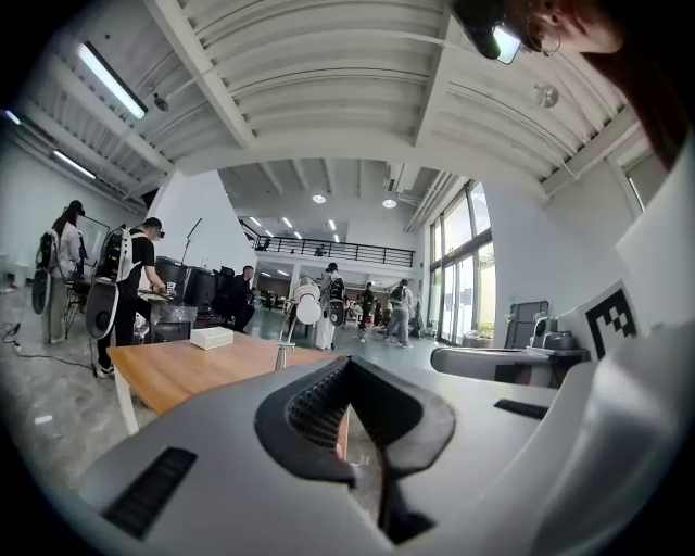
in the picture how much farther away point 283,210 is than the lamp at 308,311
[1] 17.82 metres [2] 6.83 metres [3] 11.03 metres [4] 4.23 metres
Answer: 2
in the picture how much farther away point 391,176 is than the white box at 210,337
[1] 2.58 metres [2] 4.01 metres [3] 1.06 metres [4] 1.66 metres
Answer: 2
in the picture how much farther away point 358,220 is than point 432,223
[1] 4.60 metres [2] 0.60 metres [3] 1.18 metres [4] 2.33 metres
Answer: 3
